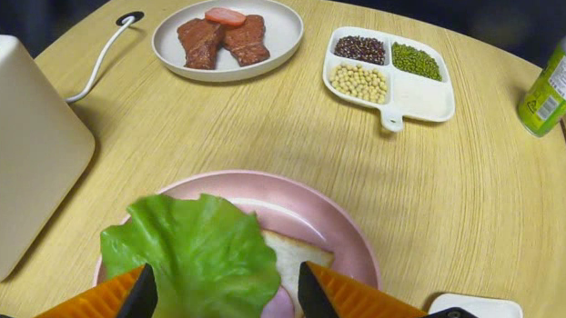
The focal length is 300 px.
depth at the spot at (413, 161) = 27.8 centimeters
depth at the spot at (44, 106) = 18.2 centimeters
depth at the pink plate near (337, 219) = 21.5 centimeters
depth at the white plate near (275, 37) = 38.4 centimeters
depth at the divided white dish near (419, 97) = 30.8 centimeters
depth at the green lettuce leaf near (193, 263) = 19.3 centimeters
